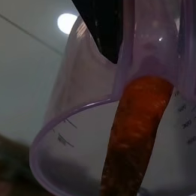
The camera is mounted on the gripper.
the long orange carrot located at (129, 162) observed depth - 3.5 inches
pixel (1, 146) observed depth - 32.2 inches
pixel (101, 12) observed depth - 3.1 inches
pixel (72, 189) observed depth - 5.9 inches
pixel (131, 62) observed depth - 3.5 inches
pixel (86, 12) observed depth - 3.1 inches
